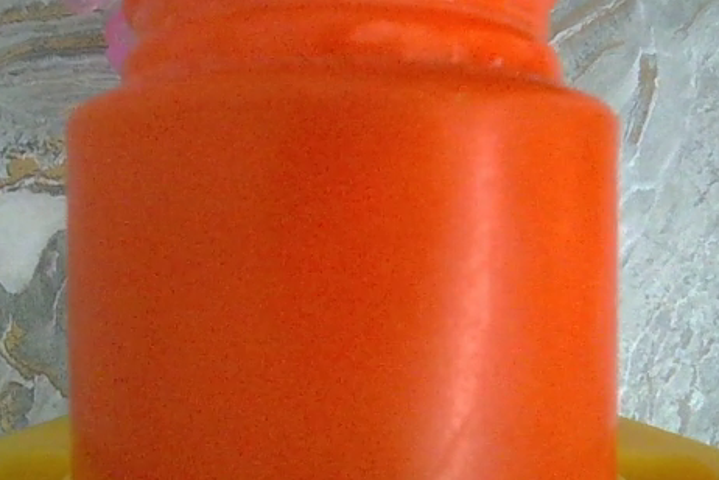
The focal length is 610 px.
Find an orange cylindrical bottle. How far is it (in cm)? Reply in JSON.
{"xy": [341, 176], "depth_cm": 4.8}
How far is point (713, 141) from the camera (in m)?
0.161
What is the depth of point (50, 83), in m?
0.122
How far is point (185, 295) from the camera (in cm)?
5.0
